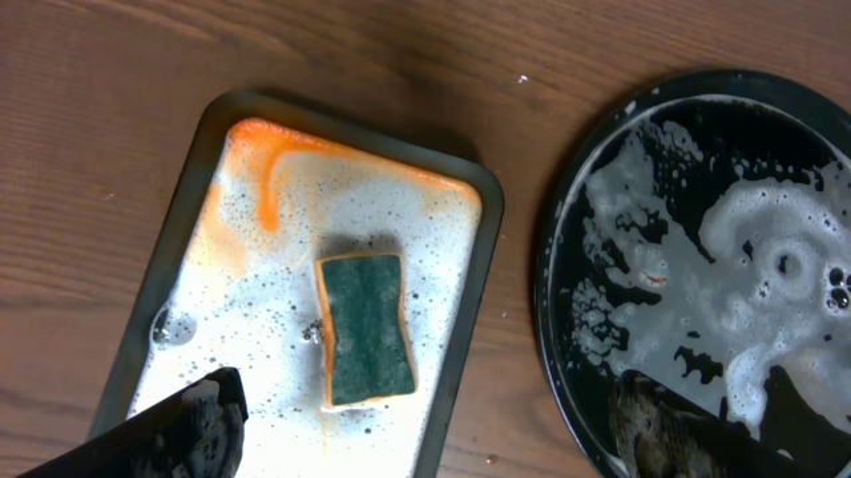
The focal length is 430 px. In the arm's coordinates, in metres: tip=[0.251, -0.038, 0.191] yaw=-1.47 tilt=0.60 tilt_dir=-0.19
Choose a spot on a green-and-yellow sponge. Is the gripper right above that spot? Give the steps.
Green-and-yellow sponge: pixel (364, 329)
Going straight down, the gripper lands at: (371, 326)
Gap right in the picture ≈ -0.004 m
Gap up in the picture ≈ -0.002 m
Picture right, in the arm's axes = (cos(yaw), sin(yaw)) = (cos(-1.47), sin(-1.47)) = (0.101, -0.995)
Picture up, in the arm's axes = (-sin(yaw), cos(yaw)) = (0.995, 0.101)
Move = gap right × picture right + gap up × picture up = -0.004 × (0.101, -0.995) + (-0.002) × (0.995, 0.101) = (-0.002, 0.004) m
Target = tip + move = (0.251, -0.038) + (-0.002, 0.004) = (0.249, -0.034) m
Distance to move = √((-0.002)² + 0.004²) = 0.004 m
Lined up (within 0.02 m)? 0.004 < 0.02, so yes
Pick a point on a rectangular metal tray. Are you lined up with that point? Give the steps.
Rectangular metal tray: pixel (200, 146)
Going straight down, the gripper lands at: (371, 326)
Gap right in the picture ≈ -0.107 m
Gap up in the picture ≈ 0.107 m
Picture right, in the arm's axes = (cos(yaw), sin(yaw)) = (cos(-1.47), sin(-1.47)) = (0.101, -0.995)
Picture up, in the arm's axes = (-sin(yaw), cos(yaw)) = (0.995, 0.101)
Move = gap right × picture right + gap up × picture up = -0.107 × (0.101, -0.995) + 0.107 × (0.995, 0.101) = (0.096, 0.117) m
Target = tip + move = (0.251, -0.038) + (0.096, 0.117) = (0.347, 0.079) m
Distance to move = √(0.096² + 0.117²) = 0.151 m
Lined up (within 0.02 m)? 0.151 ≥ 0.02, so no
